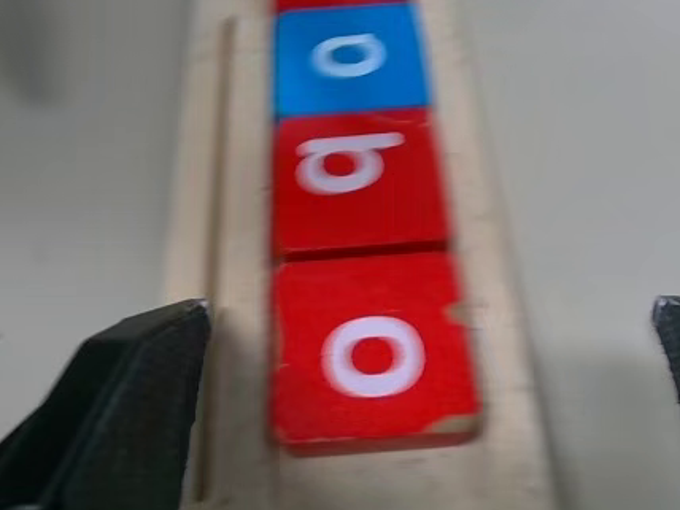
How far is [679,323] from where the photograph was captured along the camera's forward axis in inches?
3.40

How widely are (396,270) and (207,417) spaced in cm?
3.8

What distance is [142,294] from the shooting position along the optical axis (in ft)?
0.379

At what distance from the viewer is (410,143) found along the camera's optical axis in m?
0.118

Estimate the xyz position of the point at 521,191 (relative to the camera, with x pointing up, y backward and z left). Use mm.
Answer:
(12, -119, -35)

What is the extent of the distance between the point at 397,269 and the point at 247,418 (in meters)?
0.034

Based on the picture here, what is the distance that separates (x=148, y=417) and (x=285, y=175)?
0.181 feet

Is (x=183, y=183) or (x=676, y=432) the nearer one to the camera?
(x=676, y=432)

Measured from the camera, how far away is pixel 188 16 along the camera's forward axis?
155 millimetres

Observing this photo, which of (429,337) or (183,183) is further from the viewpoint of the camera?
(183,183)

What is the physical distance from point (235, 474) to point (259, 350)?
0.066 feet

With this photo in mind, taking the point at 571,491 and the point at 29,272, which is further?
the point at 29,272

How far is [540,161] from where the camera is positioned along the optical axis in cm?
12.3

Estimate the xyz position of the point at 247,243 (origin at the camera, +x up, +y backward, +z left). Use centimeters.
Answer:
(0.2, -11.6, 1.7)

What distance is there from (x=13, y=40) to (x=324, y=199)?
0.097 meters

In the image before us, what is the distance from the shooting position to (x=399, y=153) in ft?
0.384

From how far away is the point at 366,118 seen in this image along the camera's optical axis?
4.80 inches

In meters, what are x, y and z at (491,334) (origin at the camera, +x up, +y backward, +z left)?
(-0.013, -0.102, -0.025)

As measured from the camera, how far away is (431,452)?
0.094 m

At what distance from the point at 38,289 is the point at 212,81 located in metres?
0.056

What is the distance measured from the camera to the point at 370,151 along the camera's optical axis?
118 mm
